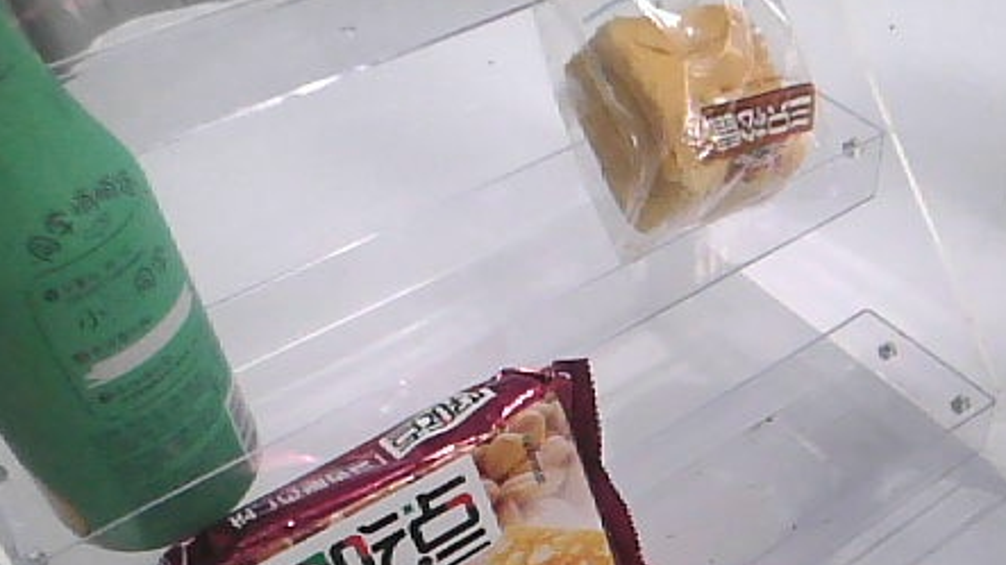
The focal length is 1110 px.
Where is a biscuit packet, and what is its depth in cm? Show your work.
Location: (684, 91)
Opposite edges: (564, 113), (791, 31)
Size in the image = √((791 - 564)² + (113 - 31)²) = 241 px
Actual size ≈ 9.1 cm
Distance from the camera = focal length · actual size / size in the image = 1110 · 9.1 / 241 = 41.9 cm
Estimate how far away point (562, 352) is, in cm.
55.5
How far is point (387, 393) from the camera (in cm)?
54.1
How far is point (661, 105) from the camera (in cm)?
39.3
